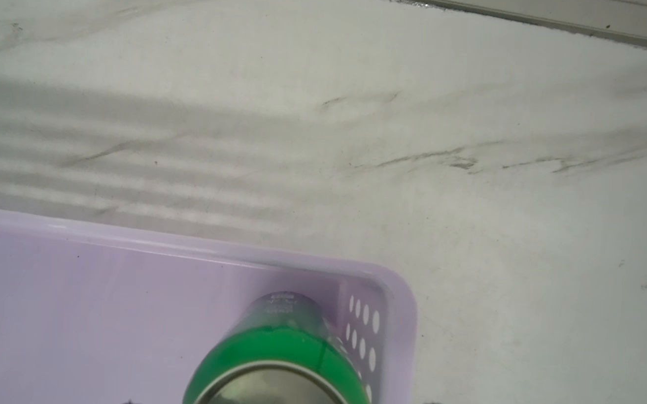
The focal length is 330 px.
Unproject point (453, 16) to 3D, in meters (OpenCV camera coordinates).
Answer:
(0.082, -0.111, 0.239)

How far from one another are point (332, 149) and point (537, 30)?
0.493ft

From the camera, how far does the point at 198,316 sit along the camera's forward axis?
0.20 meters

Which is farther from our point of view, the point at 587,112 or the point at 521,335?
the point at 587,112

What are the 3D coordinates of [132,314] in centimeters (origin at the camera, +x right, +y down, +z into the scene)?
(-12.1, 6.6, 19.1)

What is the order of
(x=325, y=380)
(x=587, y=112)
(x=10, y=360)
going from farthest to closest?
(x=587, y=112) > (x=10, y=360) > (x=325, y=380)

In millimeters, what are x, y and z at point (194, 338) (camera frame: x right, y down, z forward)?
(-81, 80, 193)

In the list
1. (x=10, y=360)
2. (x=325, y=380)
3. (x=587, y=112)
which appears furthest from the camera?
(x=587, y=112)

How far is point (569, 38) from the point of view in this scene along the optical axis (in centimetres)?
24.4

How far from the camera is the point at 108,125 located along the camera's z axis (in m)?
0.21

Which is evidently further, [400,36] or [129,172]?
[400,36]

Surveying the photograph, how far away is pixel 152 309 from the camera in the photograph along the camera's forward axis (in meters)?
0.19

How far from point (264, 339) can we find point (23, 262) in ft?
0.65

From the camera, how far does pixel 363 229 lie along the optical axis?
8.37 inches

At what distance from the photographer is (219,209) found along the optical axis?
205 millimetres

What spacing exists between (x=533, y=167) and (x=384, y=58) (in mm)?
114

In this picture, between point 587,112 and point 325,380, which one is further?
point 587,112

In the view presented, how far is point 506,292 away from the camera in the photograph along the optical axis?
216 mm

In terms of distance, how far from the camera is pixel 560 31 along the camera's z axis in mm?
244

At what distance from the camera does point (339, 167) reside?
0.22m

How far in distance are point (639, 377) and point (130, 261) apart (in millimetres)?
319

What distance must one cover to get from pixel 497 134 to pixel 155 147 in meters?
0.22

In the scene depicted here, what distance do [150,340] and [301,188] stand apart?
0.13 meters
